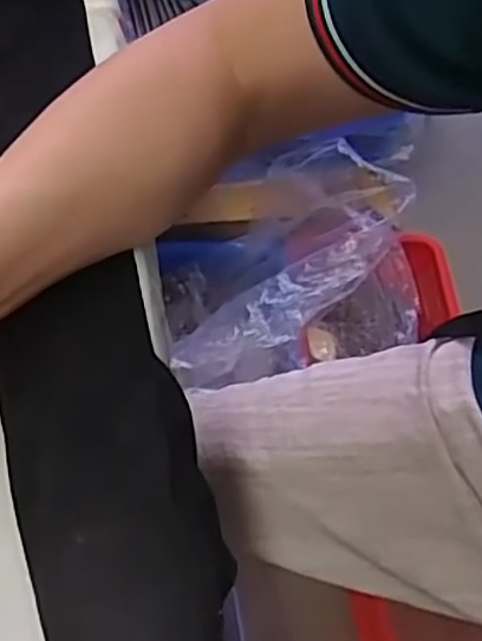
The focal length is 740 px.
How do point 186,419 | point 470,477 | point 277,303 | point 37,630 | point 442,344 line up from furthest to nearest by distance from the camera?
point 277,303, point 442,344, point 470,477, point 186,419, point 37,630

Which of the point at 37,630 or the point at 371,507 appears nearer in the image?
the point at 37,630

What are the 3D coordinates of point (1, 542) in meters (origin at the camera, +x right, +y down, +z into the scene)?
(-0.085, 0.077, 0.267)

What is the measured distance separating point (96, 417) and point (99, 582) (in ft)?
0.181

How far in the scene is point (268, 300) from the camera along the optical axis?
2.762ft

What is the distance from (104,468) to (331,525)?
305mm

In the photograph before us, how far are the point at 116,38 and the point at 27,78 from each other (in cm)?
6.1

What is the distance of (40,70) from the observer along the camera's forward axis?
0.338 meters

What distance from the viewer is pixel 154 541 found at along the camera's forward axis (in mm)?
275

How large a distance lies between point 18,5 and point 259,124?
15.3 cm

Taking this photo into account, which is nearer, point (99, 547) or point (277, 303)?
point (99, 547)

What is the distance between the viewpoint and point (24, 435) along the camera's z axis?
28.0 centimetres

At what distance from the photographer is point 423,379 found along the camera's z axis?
1.747 ft

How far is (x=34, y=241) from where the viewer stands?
0.839ft

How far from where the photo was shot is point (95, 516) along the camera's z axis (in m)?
0.275

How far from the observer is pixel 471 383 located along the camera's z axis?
510mm

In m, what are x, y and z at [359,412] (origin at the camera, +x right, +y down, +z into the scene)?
(0.080, 0.061, 0.543)

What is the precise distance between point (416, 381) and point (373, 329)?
0.563m

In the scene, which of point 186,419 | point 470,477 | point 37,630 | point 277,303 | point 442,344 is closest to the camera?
point 37,630

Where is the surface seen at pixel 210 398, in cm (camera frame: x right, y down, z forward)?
(-2.6, 6.1, 61.4)

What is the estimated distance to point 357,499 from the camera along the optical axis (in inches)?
21.36

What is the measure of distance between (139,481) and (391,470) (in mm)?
291

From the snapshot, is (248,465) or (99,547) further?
(248,465)
